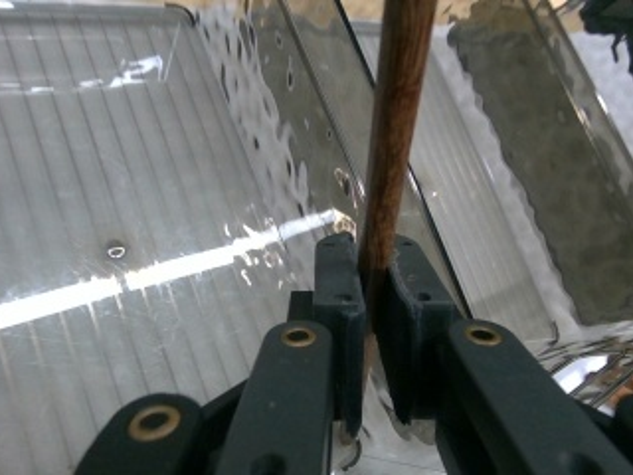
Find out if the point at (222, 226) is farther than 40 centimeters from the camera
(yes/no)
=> no
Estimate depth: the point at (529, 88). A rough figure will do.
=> I'd estimate 28 centimeters.
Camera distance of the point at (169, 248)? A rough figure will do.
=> 19 centimeters from the camera.
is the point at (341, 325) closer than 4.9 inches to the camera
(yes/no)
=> yes
